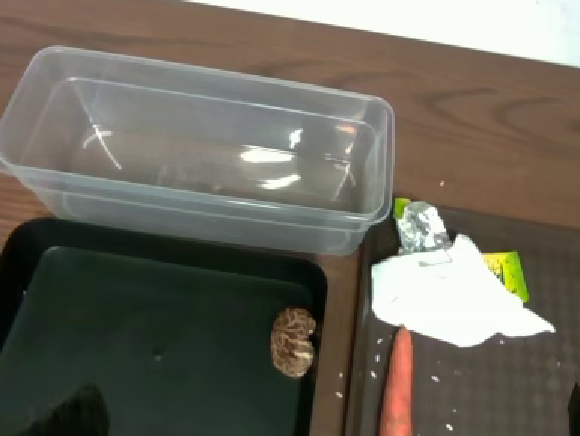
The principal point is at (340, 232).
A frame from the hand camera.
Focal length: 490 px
Give me the position of the carrot, taking the gripper's closed fingertip point as the reference, in centimetres along the camera axes (x right, y up, z backward).
(4.5, -11.4, -30.6)
